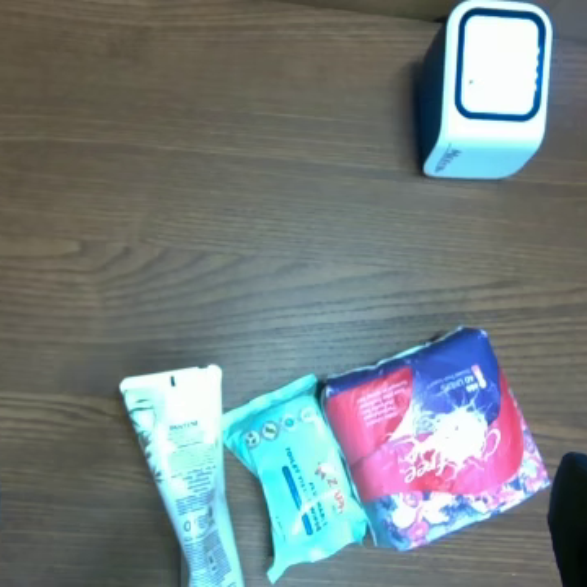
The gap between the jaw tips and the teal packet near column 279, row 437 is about 12in.
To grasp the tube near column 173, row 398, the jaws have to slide left.
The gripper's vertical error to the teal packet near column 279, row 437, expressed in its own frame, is 8in down.
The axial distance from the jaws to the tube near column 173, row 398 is 9in.
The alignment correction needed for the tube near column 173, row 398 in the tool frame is 3in left and 6in down.
